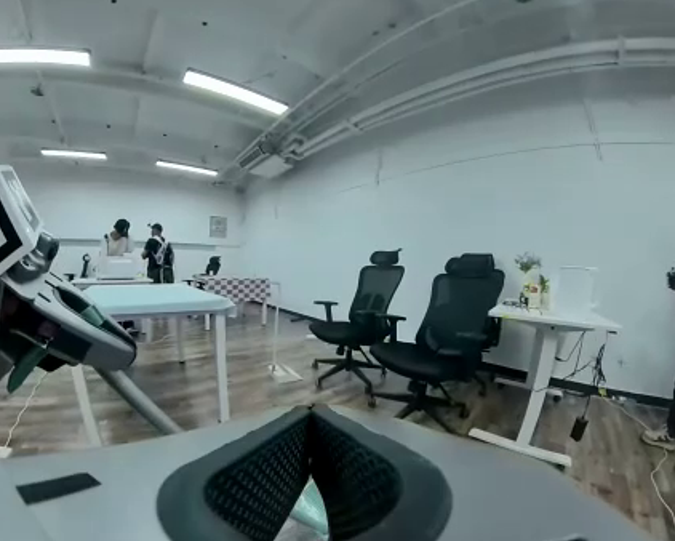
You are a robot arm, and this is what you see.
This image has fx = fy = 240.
Query: Does the surface at (331, 191) sit beyond the 9 m mark from the camera?
Result: Nope.
Query: Does the surface at (517, 447) sit beyond the 1.8 m mark from the camera?
Result: Nope.
Query: Does the surface at (475, 368) sit beyond the 3 m mark from the camera?
Result: Nope.
Query: Does the surface at (263, 367) sit beyond the 0.8 m mark from the camera?
Result: Yep.
